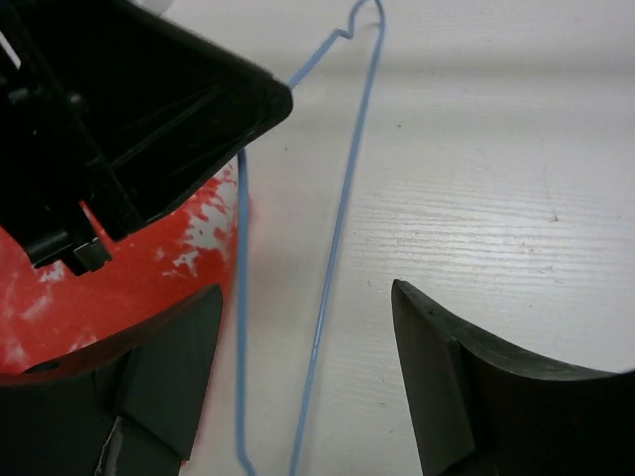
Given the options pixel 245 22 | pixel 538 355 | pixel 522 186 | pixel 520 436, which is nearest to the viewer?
pixel 520 436

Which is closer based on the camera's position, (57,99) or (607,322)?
(57,99)

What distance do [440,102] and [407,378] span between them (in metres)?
0.226

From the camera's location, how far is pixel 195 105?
0.122m

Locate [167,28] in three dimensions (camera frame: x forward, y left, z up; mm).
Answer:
(106, 41, 57)

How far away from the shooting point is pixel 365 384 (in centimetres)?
24.4

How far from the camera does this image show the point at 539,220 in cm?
25.2

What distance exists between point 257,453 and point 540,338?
18.7 cm

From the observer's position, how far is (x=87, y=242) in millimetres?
101

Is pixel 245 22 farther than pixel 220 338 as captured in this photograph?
Yes

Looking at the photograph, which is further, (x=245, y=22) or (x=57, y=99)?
(x=245, y=22)

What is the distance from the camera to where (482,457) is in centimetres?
6.9

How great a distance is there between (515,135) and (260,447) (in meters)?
0.267

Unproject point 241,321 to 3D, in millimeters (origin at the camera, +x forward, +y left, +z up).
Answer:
(270, 52, -57)

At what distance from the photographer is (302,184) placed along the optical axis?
29.1cm

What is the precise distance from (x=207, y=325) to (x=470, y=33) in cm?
29.6

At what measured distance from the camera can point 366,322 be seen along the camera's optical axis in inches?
10.04

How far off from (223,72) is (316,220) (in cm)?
16.4

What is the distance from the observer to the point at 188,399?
112mm

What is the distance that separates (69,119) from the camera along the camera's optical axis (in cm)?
9.0

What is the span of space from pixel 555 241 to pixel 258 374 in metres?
0.209

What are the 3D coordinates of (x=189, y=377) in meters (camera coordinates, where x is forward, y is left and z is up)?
(0.113, 0.037, -0.040)

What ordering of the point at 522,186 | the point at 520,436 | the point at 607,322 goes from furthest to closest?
the point at 522,186, the point at 607,322, the point at 520,436
